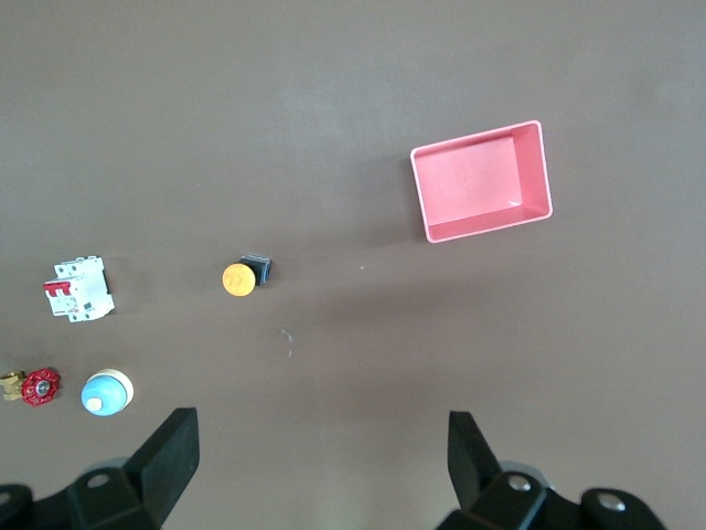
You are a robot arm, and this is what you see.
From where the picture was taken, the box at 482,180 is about 21.3 in away.
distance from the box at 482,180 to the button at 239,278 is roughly 12.7 in
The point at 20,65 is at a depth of 20.8 in.
